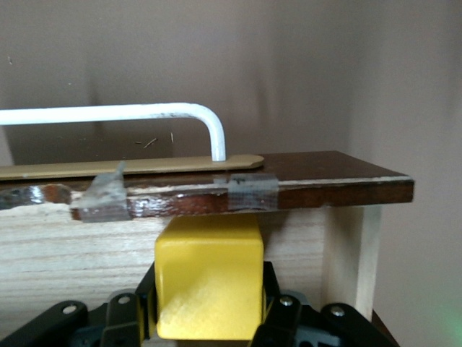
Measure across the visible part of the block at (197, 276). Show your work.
Physical span ≈ 4.9 cm
Endpoints: (155, 276), (262, 276)
Span in pixels = 262 − 155 = 107 px
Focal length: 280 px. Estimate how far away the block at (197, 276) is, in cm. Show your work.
Depth = focal length × physical span ÷ span in pixels = 280 × 4.9 ÷ 107 = 12.8 cm
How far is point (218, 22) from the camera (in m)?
0.267
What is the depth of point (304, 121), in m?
0.296
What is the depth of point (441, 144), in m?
0.309
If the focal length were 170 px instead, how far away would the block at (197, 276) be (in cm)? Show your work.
Depth = focal length × physical span ÷ span in pixels = 170 × 4.9 ÷ 107 = 7.8 cm
